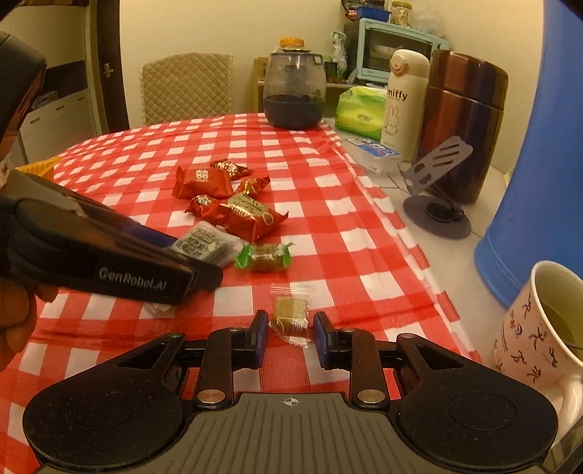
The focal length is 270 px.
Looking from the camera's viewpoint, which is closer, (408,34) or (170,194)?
(170,194)

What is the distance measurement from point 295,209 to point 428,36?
1.22 m

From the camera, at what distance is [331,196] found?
0.30 m

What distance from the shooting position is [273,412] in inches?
2.06

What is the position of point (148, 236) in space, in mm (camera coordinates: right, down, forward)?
(-105, -11, 182)

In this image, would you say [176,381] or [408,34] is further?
[408,34]

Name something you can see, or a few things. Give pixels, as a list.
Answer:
- small clear-wrapped brown candy (291, 317)

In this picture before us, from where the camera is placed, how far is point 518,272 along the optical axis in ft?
0.55

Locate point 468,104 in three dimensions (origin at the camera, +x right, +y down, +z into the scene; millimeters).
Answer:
(213, -176, 240)

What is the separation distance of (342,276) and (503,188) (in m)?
0.42

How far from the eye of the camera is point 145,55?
1.00 metres

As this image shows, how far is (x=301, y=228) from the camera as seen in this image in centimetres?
25.5

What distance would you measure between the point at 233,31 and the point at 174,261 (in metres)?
1.42

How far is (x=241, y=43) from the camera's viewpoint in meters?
1.05

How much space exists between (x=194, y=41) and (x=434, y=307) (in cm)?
150.2

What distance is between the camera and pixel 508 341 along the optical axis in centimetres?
12.1

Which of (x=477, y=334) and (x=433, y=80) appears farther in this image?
(x=433, y=80)

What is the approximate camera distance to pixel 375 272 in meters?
0.21
